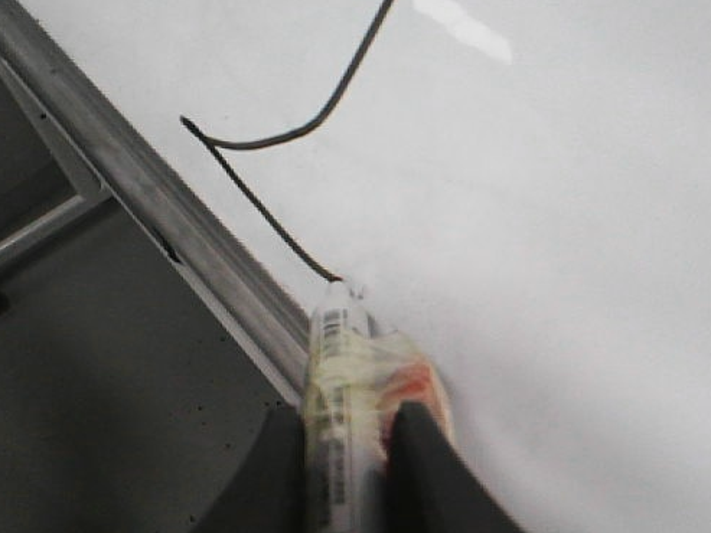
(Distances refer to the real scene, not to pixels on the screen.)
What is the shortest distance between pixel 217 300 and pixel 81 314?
3.826ft

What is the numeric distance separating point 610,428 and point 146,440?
3.701 feet

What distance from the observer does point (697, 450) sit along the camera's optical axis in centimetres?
14.8

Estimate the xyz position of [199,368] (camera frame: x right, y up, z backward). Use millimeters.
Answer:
(-272, -178, -1234)

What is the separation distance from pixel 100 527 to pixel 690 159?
3.805 feet

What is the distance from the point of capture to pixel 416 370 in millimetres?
160

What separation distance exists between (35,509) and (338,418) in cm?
119.8

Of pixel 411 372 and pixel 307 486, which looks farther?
pixel 411 372

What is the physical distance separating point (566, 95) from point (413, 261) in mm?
56

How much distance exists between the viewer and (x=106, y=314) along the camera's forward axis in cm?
130.2

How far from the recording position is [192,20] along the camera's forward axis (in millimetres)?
224

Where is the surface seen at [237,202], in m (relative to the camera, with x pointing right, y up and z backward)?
(-0.037, 0.020, -0.223)

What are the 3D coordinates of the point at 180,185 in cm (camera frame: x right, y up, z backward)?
(-5.9, 2.7, -23.8)

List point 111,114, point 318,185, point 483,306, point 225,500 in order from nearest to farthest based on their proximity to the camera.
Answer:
point 225,500, point 483,306, point 318,185, point 111,114

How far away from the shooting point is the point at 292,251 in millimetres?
211

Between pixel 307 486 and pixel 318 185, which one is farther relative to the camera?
pixel 318 185

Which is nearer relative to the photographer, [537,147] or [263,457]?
[263,457]

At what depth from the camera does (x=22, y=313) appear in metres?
1.316

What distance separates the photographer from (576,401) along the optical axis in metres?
0.161

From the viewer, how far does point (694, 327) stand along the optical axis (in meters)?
0.145

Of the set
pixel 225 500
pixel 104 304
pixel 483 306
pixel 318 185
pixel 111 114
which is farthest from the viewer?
pixel 104 304

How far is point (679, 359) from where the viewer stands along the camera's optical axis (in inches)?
5.80

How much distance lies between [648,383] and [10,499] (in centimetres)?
122.3
